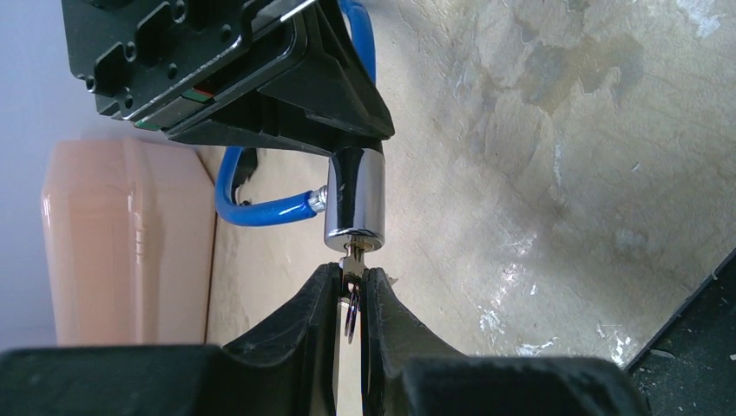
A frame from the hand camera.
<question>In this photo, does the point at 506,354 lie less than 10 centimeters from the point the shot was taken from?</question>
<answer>No.</answer>
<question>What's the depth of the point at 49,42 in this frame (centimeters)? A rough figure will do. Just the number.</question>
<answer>53</answer>
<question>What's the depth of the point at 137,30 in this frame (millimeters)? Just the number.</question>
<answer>90</answer>
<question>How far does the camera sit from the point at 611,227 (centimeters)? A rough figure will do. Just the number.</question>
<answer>14</answer>
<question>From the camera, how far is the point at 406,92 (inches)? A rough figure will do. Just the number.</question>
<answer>9</answer>
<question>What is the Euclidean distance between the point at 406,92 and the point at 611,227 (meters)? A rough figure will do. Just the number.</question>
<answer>0.14</answer>
